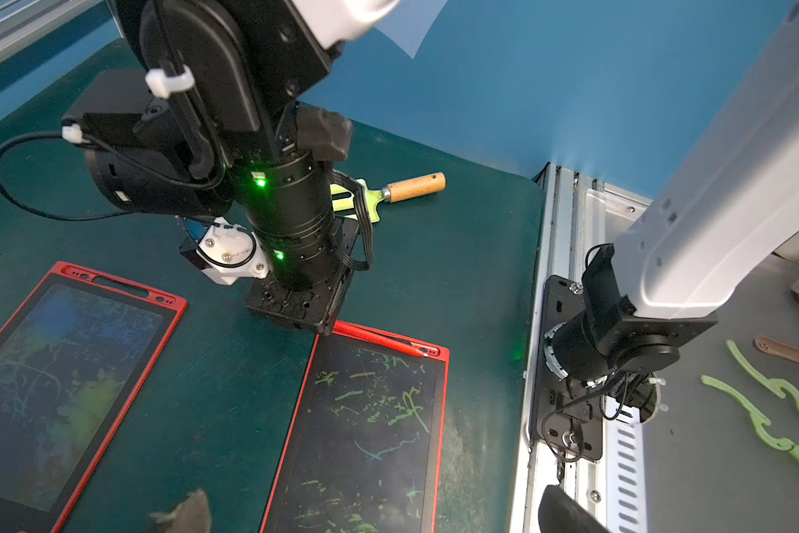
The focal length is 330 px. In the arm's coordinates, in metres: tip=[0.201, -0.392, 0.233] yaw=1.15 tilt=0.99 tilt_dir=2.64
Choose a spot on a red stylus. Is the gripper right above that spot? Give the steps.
Red stylus: pixel (382, 340)
Going straight down, the gripper lands at: (342, 502)
Error right in the picture ≈ 0.036 m
Error up in the picture ≈ 0.141 m
Picture right, in the arm's axes = (cos(yaw), sin(yaw)) = (cos(1.15), sin(1.15)) = (0.408, 0.913)
Picture up, in the arm's axes = (-sin(yaw), cos(yaw)) = (-0.913, 0.408)
Move = error right × picture right + error up × picture up = 0.036 × (0.408, 0.913) + 0.141 × (-0.913, 0.408) = (-0.114, 0.090) m
Target = tip + move = (0.201, -0.392) + (-0.114, 0.090) = (0.087, -0.302) m
Length of the move = √((-0.114)² + 0.090²) = 0.145 m
Lined up (within 0.02 m)? 0.145 ≥ 0.02, so no
